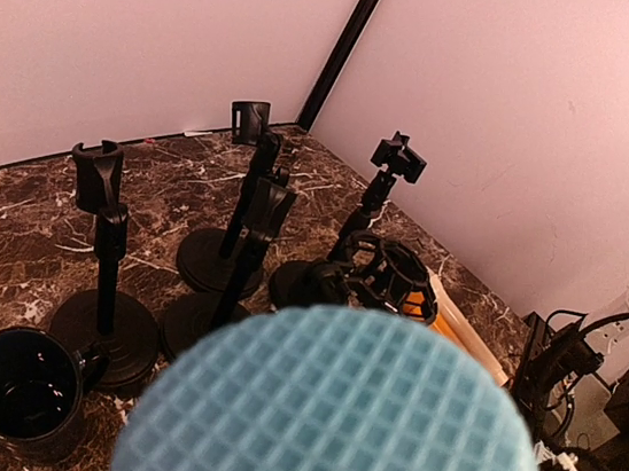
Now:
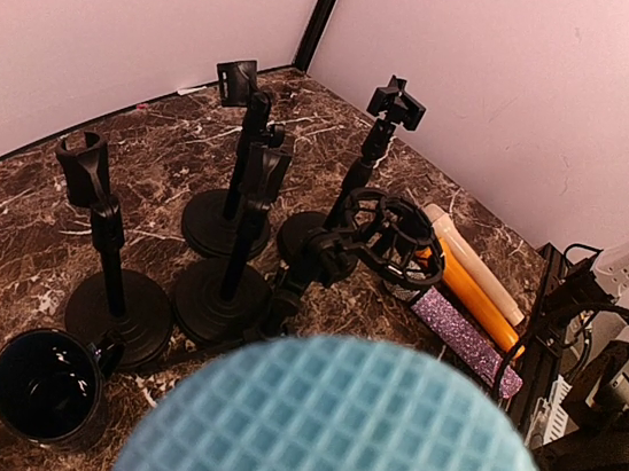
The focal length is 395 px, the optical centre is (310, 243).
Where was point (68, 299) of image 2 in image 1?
[55, 311]
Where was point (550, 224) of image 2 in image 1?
[535, 294]
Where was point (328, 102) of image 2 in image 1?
[328, 161]
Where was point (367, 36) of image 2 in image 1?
[371, 101]
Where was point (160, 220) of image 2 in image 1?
[155, 250]
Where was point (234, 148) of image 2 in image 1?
[235, 192]
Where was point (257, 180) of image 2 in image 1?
[262, 212]
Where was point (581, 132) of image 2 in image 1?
[570, 202]
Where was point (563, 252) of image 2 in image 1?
[546, 320]
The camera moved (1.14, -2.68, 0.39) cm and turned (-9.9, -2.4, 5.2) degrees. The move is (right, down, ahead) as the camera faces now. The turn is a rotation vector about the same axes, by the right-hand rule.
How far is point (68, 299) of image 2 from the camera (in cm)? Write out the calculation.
Match in image 1: (55, 311)
Lens distortion: too large to triangulate
Depth ≈ 35.1 cm
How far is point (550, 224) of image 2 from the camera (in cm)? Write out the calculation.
Match in image 1: (535, 294)
Lens distortion: too large to triangulate
Depth ≈ 74.1 cm
